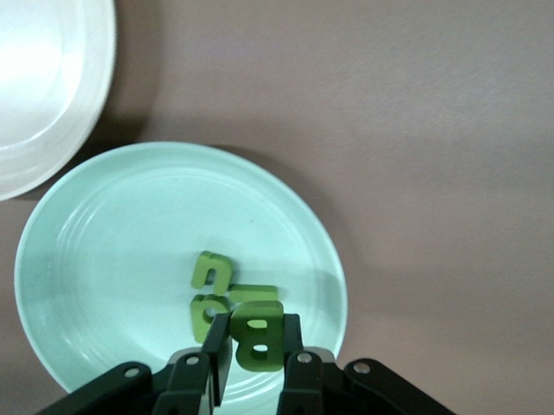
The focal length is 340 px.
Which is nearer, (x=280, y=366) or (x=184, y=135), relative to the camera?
(x=280, y=366)

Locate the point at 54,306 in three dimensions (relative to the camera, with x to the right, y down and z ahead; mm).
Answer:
(-145, 63, 214)

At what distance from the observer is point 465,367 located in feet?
0.78

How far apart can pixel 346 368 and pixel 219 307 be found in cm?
12.1

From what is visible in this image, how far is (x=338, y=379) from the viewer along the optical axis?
111mm

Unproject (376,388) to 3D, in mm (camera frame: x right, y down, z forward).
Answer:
(29, 53, 98)

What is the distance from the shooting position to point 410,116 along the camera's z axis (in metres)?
0.19

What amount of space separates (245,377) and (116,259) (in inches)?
4.65

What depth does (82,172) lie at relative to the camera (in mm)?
183

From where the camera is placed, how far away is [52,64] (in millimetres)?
191

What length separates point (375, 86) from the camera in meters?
0.19

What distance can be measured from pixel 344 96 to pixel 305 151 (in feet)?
0.13

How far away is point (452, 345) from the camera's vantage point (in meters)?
0.23

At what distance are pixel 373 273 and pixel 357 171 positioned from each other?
0.227 feet

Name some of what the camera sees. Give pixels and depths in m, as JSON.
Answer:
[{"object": "mint green plate", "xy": [103, 242], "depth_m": 0.213}]

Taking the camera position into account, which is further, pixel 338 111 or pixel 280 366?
pixel 338 111

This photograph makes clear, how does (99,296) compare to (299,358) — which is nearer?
(299,358)

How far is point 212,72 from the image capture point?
7.56 inches
